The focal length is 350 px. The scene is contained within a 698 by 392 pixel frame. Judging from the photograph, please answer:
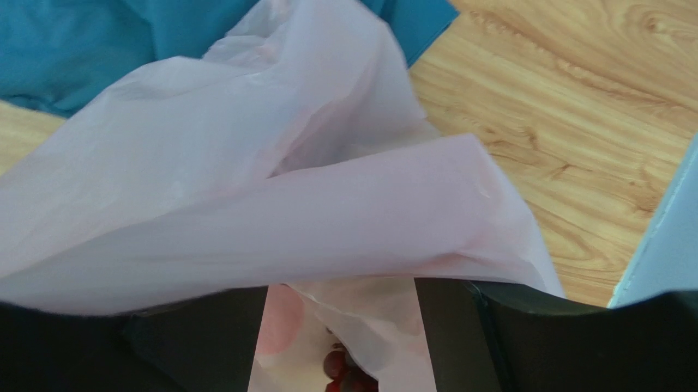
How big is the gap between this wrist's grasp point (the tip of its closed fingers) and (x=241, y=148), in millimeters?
59

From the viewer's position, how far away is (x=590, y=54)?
10.55 inches

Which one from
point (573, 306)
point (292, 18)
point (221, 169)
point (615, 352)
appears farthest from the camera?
point (292, 18)

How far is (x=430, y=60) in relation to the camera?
0.825 ft

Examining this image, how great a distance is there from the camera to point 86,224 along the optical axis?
15.2cm

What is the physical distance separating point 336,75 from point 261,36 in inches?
1.97

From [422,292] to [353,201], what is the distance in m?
0.042

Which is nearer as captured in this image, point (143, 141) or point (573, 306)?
point (573, 306)

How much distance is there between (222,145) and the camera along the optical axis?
155 mm

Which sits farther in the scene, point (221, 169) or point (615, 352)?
point (221, 169)

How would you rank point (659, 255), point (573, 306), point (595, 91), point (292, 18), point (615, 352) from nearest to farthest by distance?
point (615, 352)
point (573, 306)
point (292, 18)
point (595, 91)
point (659, 255)

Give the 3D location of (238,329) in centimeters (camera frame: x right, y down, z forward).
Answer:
(-3.0, 3.9, 10.1)

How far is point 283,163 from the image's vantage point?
0.555 feet

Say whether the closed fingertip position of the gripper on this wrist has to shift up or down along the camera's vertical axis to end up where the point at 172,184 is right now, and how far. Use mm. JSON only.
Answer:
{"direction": "up", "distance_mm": 22}

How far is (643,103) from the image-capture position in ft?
0.928

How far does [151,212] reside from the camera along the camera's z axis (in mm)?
151

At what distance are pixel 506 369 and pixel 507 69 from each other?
0.825ft

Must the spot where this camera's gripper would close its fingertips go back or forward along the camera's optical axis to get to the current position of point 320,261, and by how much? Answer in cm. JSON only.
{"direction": "back", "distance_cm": 2.2}

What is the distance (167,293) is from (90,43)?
177 mm

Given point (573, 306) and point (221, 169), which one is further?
point (221, 169)

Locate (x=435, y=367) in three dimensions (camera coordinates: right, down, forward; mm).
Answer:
(29, 55, 111)

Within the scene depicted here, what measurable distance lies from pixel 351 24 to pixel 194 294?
15.6cm

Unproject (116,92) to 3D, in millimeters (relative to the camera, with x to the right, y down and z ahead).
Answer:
(-107, -48, 163)

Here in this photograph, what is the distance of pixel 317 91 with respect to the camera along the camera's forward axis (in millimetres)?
171

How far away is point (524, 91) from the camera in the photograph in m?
0.266

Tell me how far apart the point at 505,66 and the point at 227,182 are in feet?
0.726

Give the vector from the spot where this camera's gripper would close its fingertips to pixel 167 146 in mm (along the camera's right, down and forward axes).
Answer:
(-78, -39, 6)
